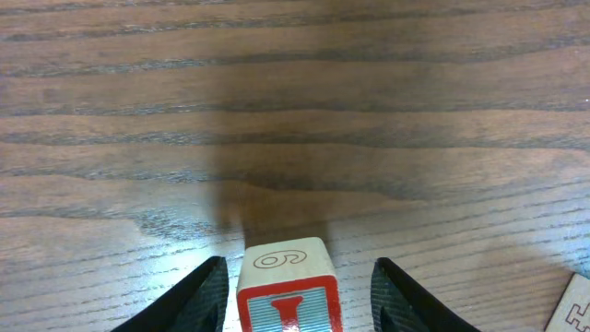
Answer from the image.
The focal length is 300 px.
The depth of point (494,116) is 11.5 centimeters.
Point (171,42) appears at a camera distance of 10.2 centimeters.
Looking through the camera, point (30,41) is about 9.9 centimeters away.
